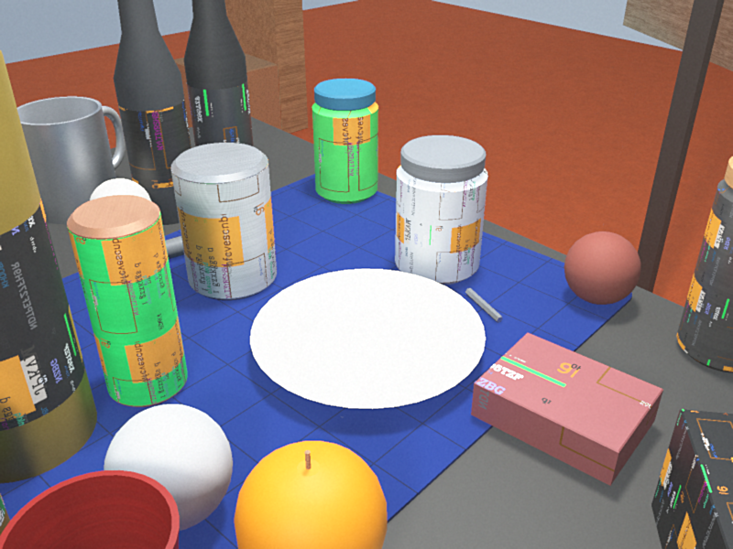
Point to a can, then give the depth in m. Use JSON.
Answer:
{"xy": [129, 297], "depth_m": 0.430}

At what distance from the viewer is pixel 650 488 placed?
422 millimetres

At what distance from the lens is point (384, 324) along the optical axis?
551 mm

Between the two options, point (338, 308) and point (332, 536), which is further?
point (338, 308)

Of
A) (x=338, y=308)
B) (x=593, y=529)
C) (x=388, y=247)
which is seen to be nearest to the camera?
(x=593, y=529)

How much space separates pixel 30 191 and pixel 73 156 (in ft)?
1.07

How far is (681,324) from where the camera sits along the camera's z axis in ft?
1.73

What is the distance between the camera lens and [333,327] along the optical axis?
1.799ft

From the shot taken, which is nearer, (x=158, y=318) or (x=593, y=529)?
(x=593, y=529)

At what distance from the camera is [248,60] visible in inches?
101.40

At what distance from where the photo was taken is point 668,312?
576mm

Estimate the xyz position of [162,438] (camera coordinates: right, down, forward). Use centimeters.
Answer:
(-10.2, 8.3, 36.3)

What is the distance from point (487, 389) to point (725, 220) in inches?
7.44

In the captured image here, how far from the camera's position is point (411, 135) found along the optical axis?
3418mm

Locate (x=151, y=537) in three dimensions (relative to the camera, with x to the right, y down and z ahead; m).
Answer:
(-0.100, 0.123, 0.337)

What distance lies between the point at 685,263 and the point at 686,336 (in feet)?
6.78

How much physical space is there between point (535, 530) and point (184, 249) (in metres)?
0.34

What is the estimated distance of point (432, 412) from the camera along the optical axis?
0.47m
